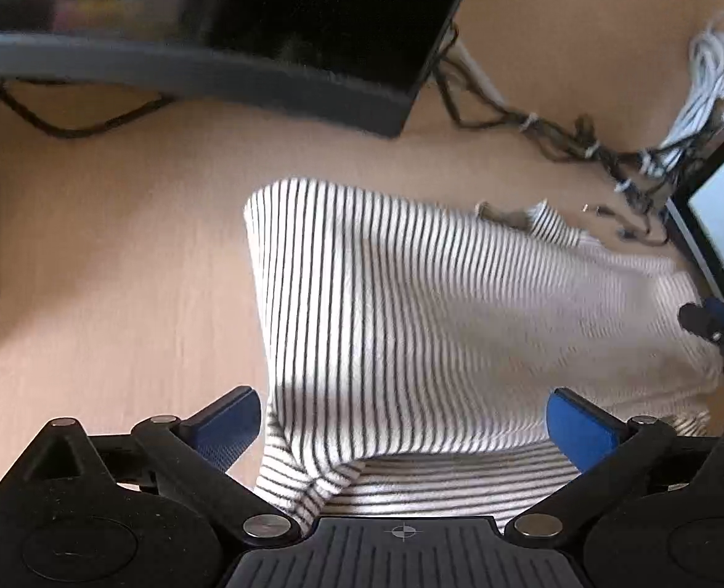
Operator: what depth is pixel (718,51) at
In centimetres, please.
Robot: Approx. 28.5cm.
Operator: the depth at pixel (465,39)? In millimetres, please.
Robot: Approx. 312mm.
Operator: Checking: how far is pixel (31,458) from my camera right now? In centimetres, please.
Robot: Approx. 7.5cm.
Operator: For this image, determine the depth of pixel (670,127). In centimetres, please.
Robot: Approx. 38.7cm.
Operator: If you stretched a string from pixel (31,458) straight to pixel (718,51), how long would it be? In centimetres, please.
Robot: Approx. 51.2cm.
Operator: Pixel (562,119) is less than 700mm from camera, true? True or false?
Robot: True.
